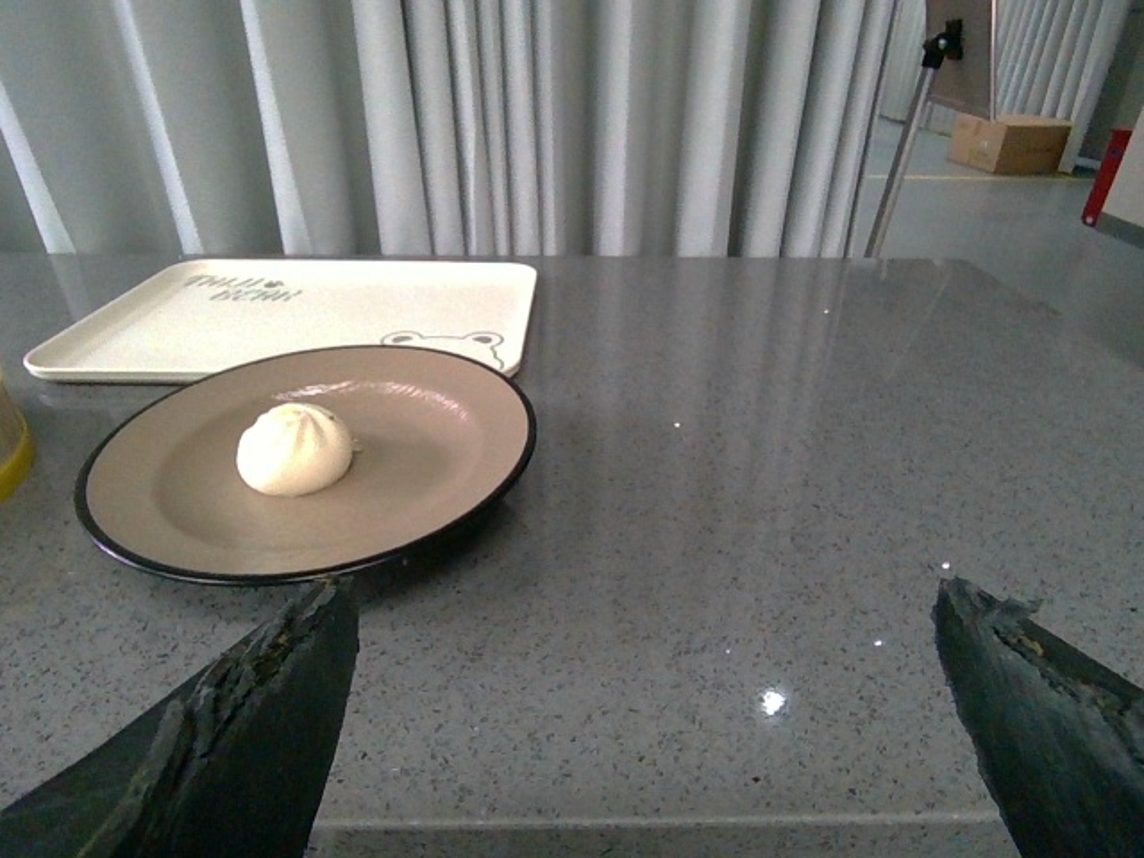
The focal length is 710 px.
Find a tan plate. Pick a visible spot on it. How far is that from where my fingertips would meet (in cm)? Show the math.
Where the fingertips would meet: at (628, 597), depth ≈ 10.0 cm
Tan plate: at (442, 428), depth ≈ 42.0 cm
Forward = object depth − fingertip depth = 42.0 − 10.0 = 32.0 cm
Right of the fingertips ≈ -8.5 cm
Down from the fingertips ≈ -2.8 cm
Total distance = √(forward² + right² + down²) = √(32.0² + (-8.5)² + (-2.8)²) = 33.2 cm
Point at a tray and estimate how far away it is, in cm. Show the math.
Position in the image: (204, 317)
Opposite edges: (81, 320), (528, 320)
Size in the image = 528 − 81 = 447 px
Real size ≈ 37.8 cm
Depth = focal length × real size ÷ size in the image = 710 × 37.8 ÷ 447 = 60.0 cm
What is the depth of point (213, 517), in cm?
34.8
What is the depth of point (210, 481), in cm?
37.3
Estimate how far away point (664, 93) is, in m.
0.75
